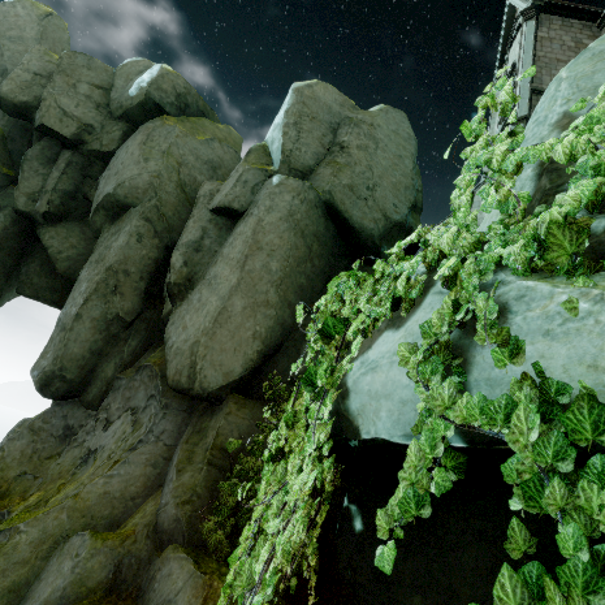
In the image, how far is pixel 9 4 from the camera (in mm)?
14925

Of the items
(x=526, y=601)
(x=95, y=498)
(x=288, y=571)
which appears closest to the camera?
(x=526, y=601)

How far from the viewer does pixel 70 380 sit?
9773 mm

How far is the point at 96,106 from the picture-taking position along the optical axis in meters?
12.7

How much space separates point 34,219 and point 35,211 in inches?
18.2

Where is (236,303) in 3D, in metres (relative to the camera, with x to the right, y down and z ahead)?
(-1.25, -0.01, 8.22)

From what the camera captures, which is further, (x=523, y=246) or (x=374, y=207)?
(x=374, y=207)

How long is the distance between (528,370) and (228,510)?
5.74 meters

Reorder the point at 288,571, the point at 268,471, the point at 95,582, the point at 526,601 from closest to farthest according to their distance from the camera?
the point at 526,601
the point at 288,571
the point at 268,471
the point at 95,582

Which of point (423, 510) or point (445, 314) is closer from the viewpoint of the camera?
point (423, 510)

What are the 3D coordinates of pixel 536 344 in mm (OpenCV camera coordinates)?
(1050, 181, 1799)

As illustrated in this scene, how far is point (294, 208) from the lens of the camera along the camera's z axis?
28.4ft

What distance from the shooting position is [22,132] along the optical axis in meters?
13.4

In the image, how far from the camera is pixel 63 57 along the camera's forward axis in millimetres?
12612

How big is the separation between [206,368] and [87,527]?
2972 mm

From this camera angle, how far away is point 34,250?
43.8ft

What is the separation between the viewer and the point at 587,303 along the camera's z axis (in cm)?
162

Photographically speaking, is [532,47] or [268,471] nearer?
[268,471]

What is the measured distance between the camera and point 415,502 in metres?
2.04

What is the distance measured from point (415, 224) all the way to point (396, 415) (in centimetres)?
964

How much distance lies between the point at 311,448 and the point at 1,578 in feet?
20.1

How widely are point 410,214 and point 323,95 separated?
13.0ft

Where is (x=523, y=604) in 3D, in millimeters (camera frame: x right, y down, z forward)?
(727, 979, 1377)
